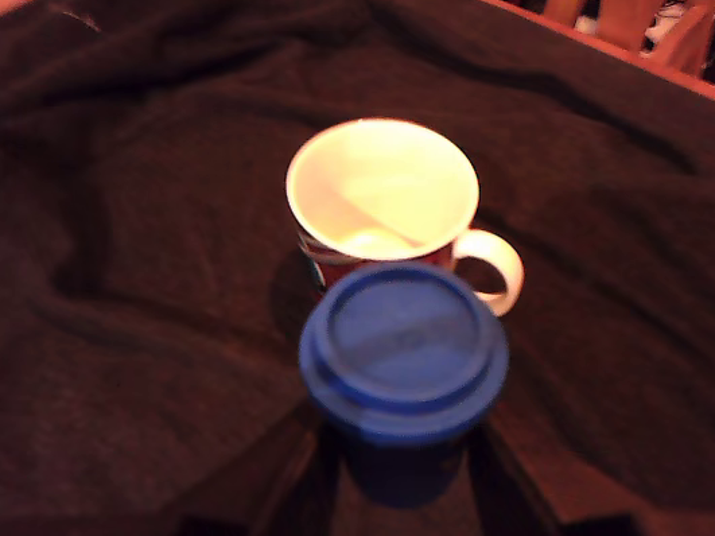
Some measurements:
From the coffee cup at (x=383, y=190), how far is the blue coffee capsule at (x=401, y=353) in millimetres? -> 201 mm.
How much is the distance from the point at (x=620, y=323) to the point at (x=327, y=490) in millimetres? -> 240 mm.
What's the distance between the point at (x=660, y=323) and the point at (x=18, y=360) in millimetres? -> 323 mm.
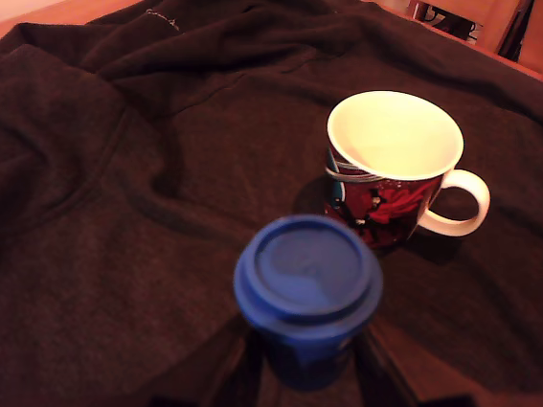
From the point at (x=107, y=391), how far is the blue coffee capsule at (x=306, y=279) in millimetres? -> 195 mm.
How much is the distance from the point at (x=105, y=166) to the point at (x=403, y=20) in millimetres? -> 340 mm.
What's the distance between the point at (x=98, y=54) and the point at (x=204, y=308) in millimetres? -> 285 mm.
